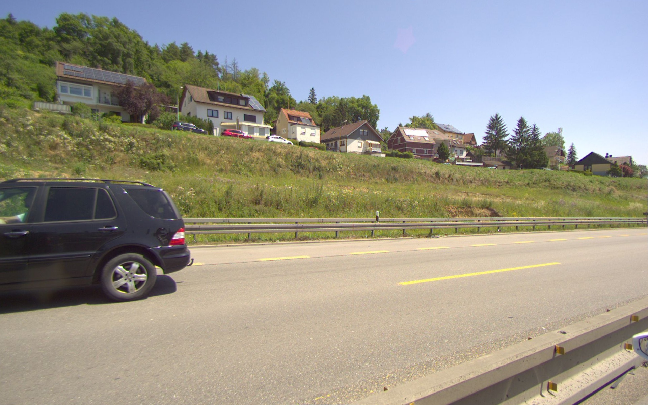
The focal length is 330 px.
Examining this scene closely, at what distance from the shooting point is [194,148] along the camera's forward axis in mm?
33775

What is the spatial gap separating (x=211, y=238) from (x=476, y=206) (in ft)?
90.3

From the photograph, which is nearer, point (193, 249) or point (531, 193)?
point (193, 249)

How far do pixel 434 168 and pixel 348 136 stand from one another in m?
22.9

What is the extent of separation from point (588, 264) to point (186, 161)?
31.2m

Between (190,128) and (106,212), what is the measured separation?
41603 millimetres

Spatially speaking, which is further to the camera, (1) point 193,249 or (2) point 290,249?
(2) point 290,249

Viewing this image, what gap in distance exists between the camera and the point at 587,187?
68641 millimetres

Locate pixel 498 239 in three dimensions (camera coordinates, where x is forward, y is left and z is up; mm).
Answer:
(15012, -7766, -1505)

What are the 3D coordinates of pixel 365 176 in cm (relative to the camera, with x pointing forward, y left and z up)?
(4544, -533, 370)

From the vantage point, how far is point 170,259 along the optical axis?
5.40m

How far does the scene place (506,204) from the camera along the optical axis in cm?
2972

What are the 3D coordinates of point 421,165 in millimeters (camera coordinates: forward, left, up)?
(59270, -16958, 6807)

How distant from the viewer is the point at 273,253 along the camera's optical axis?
961 centimetres

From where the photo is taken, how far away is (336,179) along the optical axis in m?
41.4

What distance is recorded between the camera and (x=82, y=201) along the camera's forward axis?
2134 millimetres

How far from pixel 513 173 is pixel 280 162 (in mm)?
56628

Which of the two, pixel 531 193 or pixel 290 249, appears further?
pixel 531 193

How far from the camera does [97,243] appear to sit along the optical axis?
2126mm

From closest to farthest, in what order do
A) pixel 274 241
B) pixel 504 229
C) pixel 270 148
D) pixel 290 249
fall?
pixel 290 249 → pixel 274 241 → pixel 504 229 → pixel 270 148

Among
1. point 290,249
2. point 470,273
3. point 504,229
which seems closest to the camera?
point 470,273

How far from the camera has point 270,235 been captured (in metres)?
13.2

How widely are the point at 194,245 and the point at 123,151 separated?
90.5 feet
